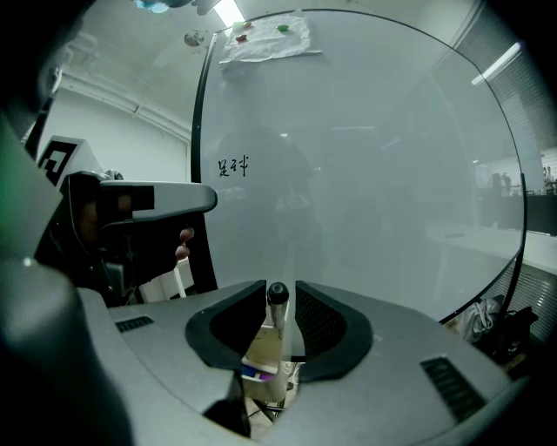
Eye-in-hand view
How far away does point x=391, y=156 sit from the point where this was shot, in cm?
13.8 centimeters.

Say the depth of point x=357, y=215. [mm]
154 millimeters.

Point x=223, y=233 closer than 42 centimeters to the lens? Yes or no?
Yes.

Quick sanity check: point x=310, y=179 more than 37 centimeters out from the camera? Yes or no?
No.

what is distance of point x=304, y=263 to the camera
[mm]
169 millimeters.

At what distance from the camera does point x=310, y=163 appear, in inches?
6.2 inches.

